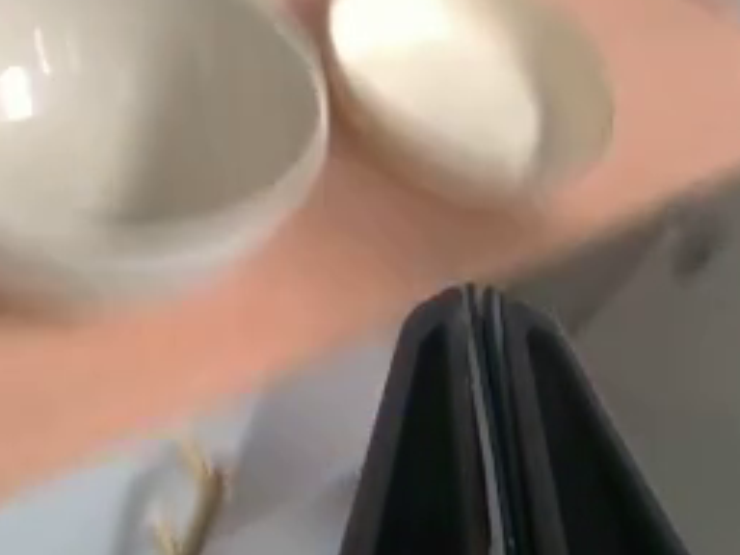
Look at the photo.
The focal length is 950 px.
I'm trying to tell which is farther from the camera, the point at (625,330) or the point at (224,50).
point at (625,330)
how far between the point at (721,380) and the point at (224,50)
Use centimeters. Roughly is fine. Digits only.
51
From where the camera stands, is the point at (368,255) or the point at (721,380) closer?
point at (368,255)
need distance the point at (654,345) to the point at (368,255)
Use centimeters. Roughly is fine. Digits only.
44
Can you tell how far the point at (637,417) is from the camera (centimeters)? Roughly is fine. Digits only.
79
